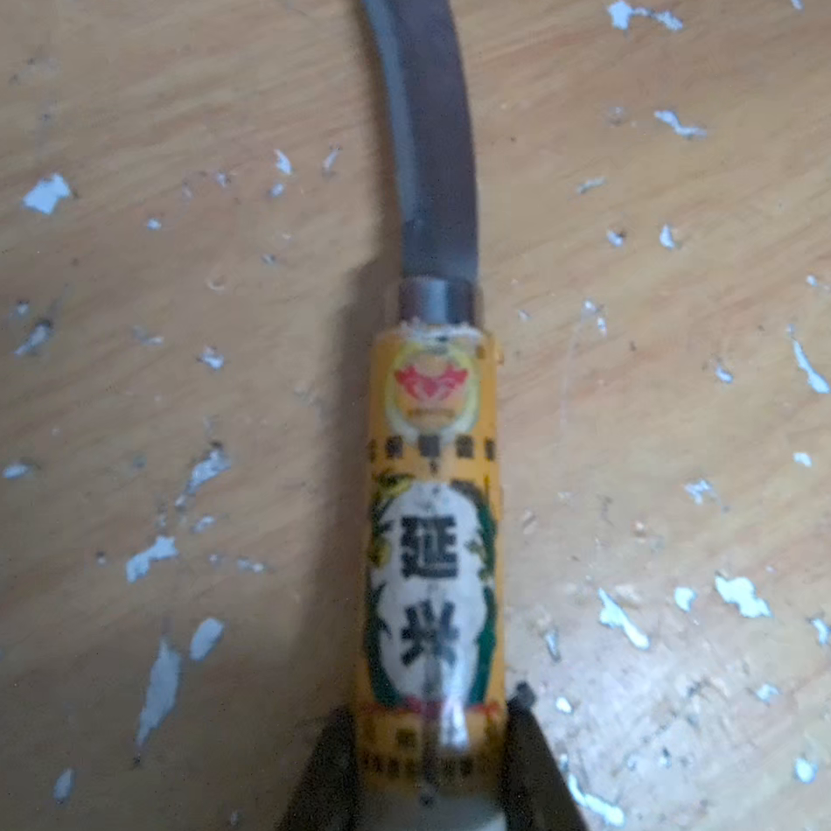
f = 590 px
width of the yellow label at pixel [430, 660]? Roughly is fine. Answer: 2 centimeters
